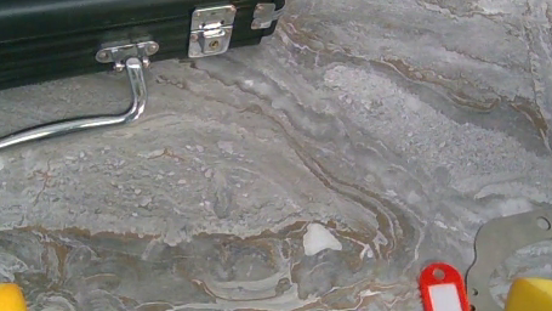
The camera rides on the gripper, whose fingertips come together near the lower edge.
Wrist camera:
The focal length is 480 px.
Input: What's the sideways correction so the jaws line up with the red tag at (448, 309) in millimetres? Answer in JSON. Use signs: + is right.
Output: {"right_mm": 100}
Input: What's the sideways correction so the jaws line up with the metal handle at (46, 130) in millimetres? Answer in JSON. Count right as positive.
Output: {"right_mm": -117}
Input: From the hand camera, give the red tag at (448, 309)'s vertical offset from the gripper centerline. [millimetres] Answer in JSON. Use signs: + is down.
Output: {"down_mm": 124}
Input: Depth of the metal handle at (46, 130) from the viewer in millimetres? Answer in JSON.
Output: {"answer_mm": 257}
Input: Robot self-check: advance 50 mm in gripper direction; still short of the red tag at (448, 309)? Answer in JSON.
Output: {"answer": true}
